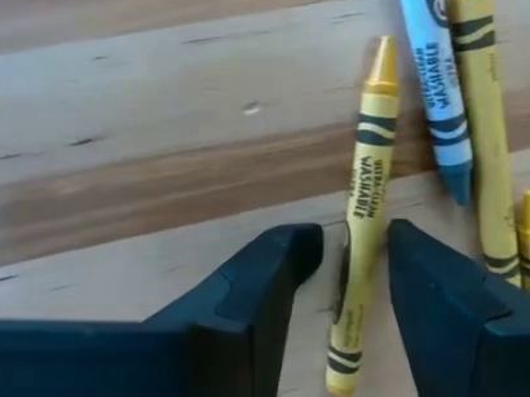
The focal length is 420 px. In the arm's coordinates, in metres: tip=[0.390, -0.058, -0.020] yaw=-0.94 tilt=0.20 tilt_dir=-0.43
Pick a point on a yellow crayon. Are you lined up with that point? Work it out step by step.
Yellow crayon: at (365, 190)
Where the gripper would land: (343, 240)
Error right in the picture ~ 0.002 m
Error up in the picture ~ 0.017 m
Picture right, in the arm's axes = (cos(yaw), sin(yaw)) = (cos(-0.94), sin(-0.94)) = (0.590, -0.808)
Picture up, in the arm's axes = (-sin(yaw), cos(yaw)) = (0.808, 0.590)
Move = error right * picture right + error up * picture up = 0.002 * (0.590, -0.808) + 0.017 * (0.808, 0.590) = (0.015, 0.008) m
Goal = tip + move = (0.390, -0.058) + (0.015, 0.008) = (0.405, -0.050) m
Distance to move = sqrt(0.015**2 + 0.008**2) = 0.017 m
Lined up (within 0.02 m)? 0.017 < 0.02, so yes
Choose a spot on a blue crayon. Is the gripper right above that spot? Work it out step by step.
Blue crayon: at (432, 54)
Where the gripper would land: (343, 240)
Error right in the picture ~ 0.014 m
Error up in the picture ~ 0.047 m
Picture right, in the arm's axes = (cos(yaw), sin(yaw)) = (cos(-0.94), sin(-0.94)) = (0.590, -0.808)
Picture up, in the arm's axes = (-sin(yaw), cos(yaw)) = (0.808, 0.590)
Move = error right * picture right + error up * picture up = 0.014 * (0.590, -0.808) + 0.047 * (0.808, 0.590) = (0.046, 0.016) m
Goal = tip + move = (0.390, -0.058) + (0.046, 0.016) = (0.436, -0.042) m
Distance to move = sqrt(0.046**2 + 0.016**2) = 0.049 m
Lined up (within 0.02 m)? 0.049 >= 0.02, so no
